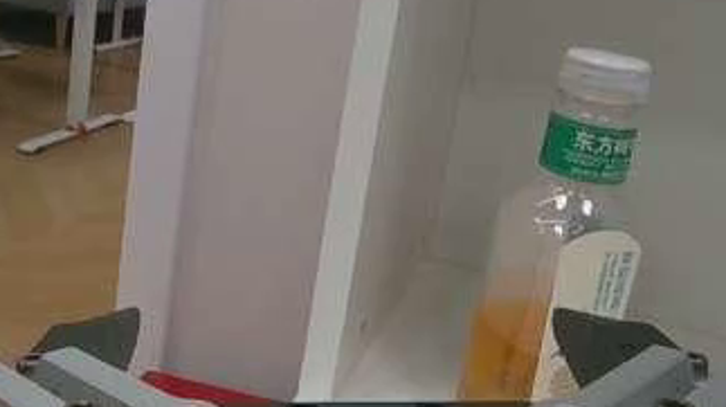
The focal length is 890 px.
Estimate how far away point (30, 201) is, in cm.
260.3
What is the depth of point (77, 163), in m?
2.950
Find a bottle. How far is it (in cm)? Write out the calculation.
Pixel: (551, 257)
Endpoints: (497, 216), (637, 249)
Span in pixels = √((637 − 497)² + (249 − 216)²) = 144 px
Physical span ≈ 6.5 cm
Distance from the camera = focal length × physical span / span in pixels = 890 × 6.5 / 144 = 40.2 cm
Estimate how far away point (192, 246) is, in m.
0.762
